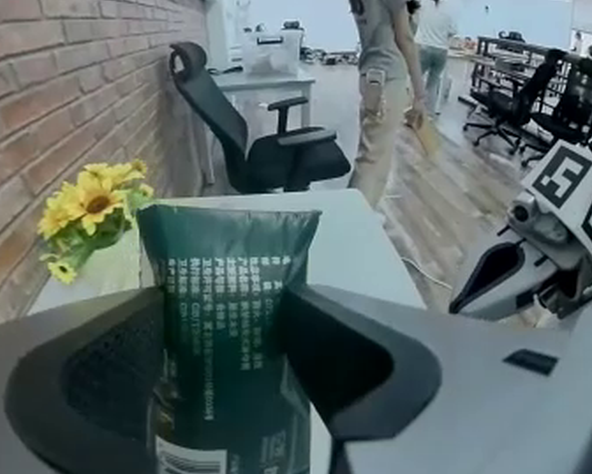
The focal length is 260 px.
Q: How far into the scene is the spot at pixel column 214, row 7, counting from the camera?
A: From where the picture was taken, the spot at pixel column 214, row 7 is about 199.9cm away.
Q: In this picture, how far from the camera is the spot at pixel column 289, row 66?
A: In camera coordinates, the spot at pixel column 289, row 66 has a depth of 151.0cm.
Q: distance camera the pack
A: In this image, the depth of the pack is roughly 9.6cm.
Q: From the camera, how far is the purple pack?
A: I can't find the purple pack in this picture.
